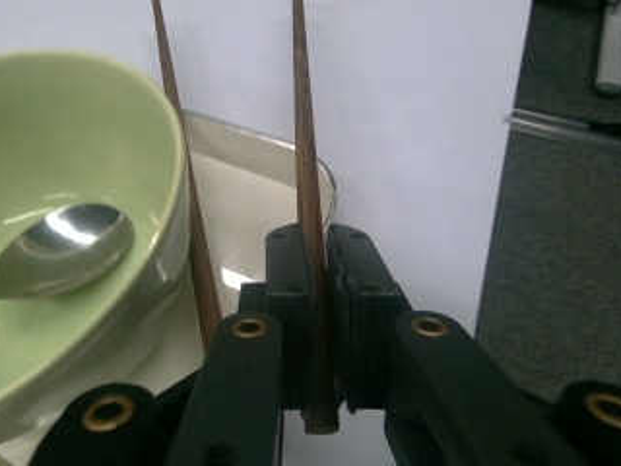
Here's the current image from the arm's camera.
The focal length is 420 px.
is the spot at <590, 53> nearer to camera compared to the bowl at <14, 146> Nope
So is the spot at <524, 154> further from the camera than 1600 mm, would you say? Nope
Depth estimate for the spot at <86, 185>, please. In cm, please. I'd estimate 15.7 cm.
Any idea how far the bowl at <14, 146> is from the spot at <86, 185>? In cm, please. 2.7 cm or so.
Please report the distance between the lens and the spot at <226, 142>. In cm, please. I'd say 18.6 cm.
